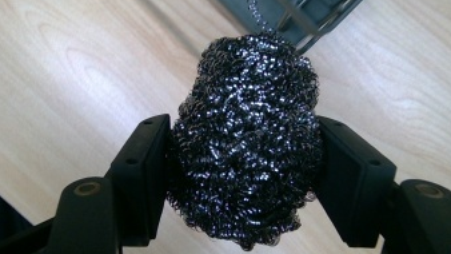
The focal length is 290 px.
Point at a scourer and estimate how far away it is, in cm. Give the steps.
Position in the image: (244, 157)
Edge pixels: (226, 238), (270, 33)
Span in pixels = sqrt((270 - 226)**2 + (238 - 33)**2) = 210 px
Real span ~ 6.1 cm
Depth = focal length * real span / span in pixels = 290 * 6.1 / 210 = 8.4 cm
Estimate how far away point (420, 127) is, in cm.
22.5
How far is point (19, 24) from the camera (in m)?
0.234
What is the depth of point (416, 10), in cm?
21.6
